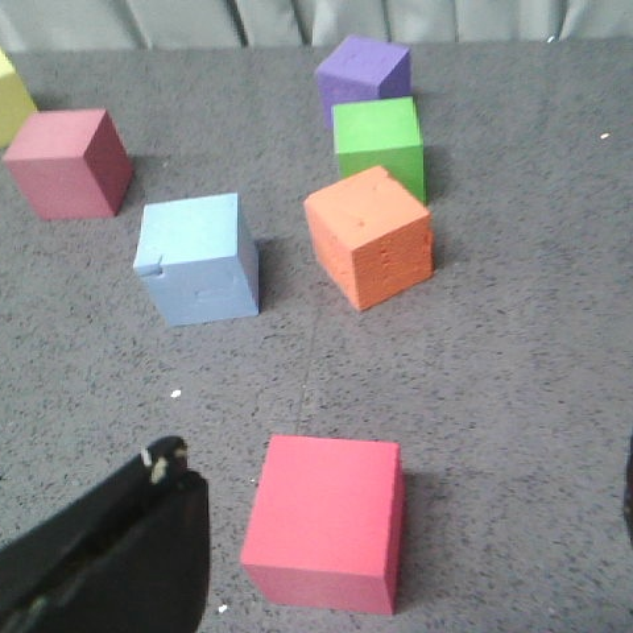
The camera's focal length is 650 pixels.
[INFO] the notched blue block aperture needed: 3.3 inches
[INFO] further back: the notched blue block or the red cube: the notched blue block
